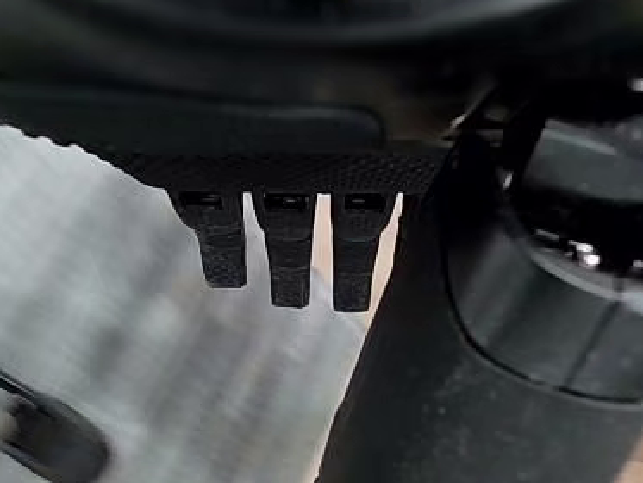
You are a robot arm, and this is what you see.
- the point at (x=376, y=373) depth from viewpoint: 2 in.
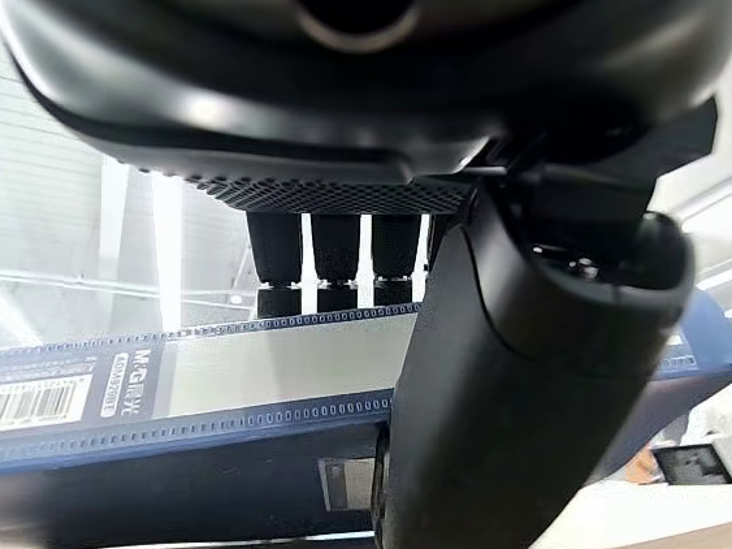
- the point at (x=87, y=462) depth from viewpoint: 4 in.
